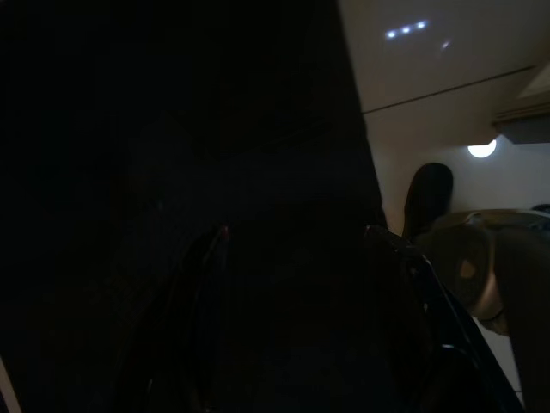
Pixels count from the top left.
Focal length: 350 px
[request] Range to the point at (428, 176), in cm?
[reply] 61.7
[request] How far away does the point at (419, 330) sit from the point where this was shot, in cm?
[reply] 7.3
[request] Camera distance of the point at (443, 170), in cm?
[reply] 61.6
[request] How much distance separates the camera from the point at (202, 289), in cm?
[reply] 7.9
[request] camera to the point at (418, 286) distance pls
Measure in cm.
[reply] 7.8
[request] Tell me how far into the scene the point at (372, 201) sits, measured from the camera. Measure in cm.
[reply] 55.2
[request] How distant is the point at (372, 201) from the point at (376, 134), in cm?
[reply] 14.6
